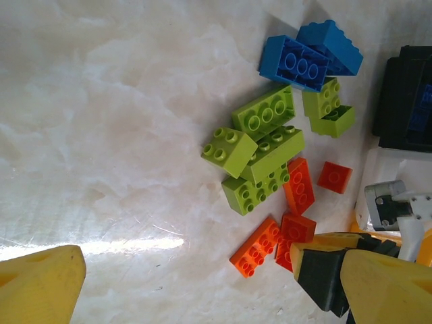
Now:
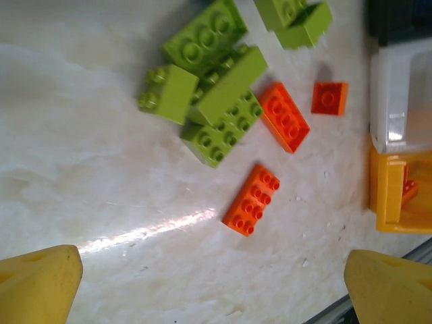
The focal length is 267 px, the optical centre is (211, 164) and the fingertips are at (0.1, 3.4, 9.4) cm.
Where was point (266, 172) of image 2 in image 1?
[275, 226]
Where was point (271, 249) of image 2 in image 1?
[257, 293]
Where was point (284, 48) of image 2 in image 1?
[312, 132]
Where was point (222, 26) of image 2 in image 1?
[278, 108]
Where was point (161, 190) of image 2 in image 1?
[195, 223]
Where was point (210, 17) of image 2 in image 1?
[272, 99]
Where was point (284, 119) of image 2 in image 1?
[299, 187]
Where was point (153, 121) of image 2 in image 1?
[207, 166]
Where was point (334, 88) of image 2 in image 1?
[341, 170]
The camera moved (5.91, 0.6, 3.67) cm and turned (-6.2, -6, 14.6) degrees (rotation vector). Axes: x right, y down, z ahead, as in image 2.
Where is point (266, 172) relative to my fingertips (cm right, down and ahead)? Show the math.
Match in image 1: (275, 226)
Lens distortion: small
Corrected for the turn = (275, 226) rotated by (6.2, 6, -14.6) degrees = (314, 176)
Parallax in x = 314 − 266 = 48 px
Pixels from centre = 314 − 211 = 103 px
Depth = (focal length × move right − pixels from centre × move ahead) ÷ parallax = (267 × 5.91 − 103 × 3.67) ÷ 48 = (1577.97 − 378.01) ÷ 48 = 1199.96 ÷ 48 = 25.0 cm
Right of the camera = (x − centre x) × depth ÷ focal length = (266 − 211) × 25.0 ÷ 267 = 5.1 cm
Down from the camera = (y − centre y) × depth ÷ focal length = (172 − 164) × 25.0 ÷ 267 = 0.7 cm
Offset = (right, down, depth) − fingertips = (5.1, 0.7, 25.0) − (0.1, 3.4, 9.4) = (5.0, -2.7, 15.6) cm
If I closed now, would that point be between the fingertips? no
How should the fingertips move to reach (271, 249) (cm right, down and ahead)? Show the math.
Match in image 1: (257, 293)
Lens distortion: small
Corrected for the turn = (257, 293) rotated by (6.2, 6, -14.6) degrees = (311, 244)
Parallax in x = 311 − 271 = 40 px
Pixels from centre = 311 − 211 = 100 px
Depth = (focal length × move right − pixels from centre × move ahead) ÷ parallax = (267 × 5.91 − 100 × 3.67) ÷ 40 = (1577.97 − 367) ÷ 40 = 1210.97 ÷ 40 = 30.3 cm
Right of the camera = (x − centre x) × depth ÷ focal length = (271 − 211) × 30.3 ÷ 267 = 6.8 cm
Down from the camera = (y − centre y) × depth ÷ focal length = (249 − 164) × 30.3 ÷ 267 = 9.6 cm
Offset = (right, down, depth) − fingertips = (6.8, 9.6, 30.3) − (0.1, 3.4, 9.4) = (6.7, 6.2, 20.9) cm
If I closed now, would that point be between the fingertips? no
